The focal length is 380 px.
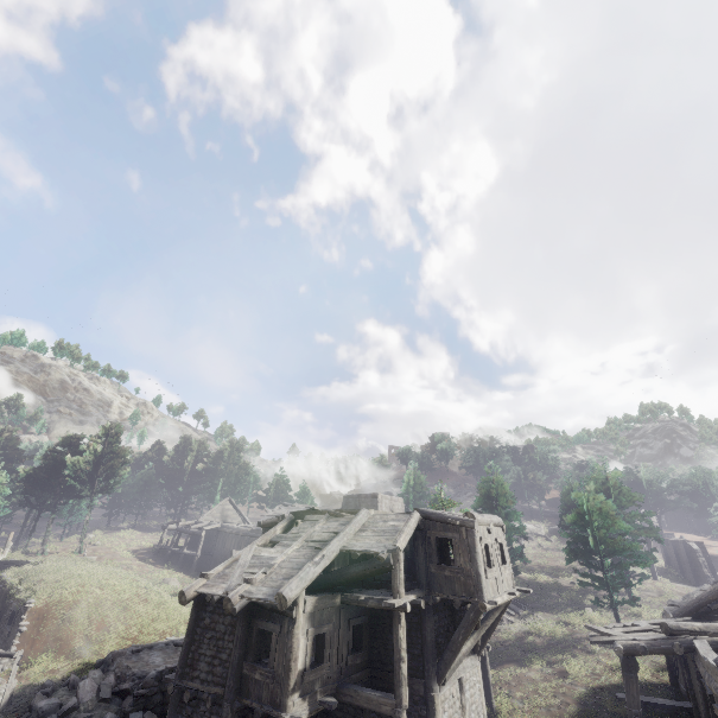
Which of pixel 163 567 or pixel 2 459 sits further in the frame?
pixel 2 459

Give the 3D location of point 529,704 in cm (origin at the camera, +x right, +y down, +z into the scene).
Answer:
(835, 1706, 1857)

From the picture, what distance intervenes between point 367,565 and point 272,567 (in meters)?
3.59

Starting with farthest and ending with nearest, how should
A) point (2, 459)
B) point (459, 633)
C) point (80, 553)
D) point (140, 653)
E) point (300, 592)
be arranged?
point (2, 459), point (80, 553), point (140, 653), point (459, 633), point (300, 592)

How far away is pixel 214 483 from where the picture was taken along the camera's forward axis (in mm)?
62939

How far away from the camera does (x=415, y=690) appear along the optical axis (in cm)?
1360

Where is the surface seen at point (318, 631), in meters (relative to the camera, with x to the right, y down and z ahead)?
(-1.39, 9.40, 12.81)

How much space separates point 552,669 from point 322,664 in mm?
16645

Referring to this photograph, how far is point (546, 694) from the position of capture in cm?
1913

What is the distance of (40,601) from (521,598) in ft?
115

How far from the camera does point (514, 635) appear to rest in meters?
26.0

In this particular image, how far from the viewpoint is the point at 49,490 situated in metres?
42.4

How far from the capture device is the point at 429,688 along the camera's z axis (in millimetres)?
13409

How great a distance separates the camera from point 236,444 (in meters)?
66.7

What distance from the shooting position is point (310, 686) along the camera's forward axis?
12.1m

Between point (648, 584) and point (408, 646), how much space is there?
39.4 m

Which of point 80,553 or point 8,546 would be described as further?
point 80,553

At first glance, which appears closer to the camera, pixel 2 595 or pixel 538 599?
pixel 2 595

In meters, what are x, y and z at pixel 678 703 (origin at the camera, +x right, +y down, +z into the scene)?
(13.22, 14.39, 15.83)

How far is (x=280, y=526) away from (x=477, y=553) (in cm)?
933

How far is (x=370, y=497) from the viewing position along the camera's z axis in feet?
123

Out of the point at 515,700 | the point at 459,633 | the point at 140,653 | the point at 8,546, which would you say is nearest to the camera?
the point at 459,633

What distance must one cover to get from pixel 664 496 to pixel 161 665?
271ft
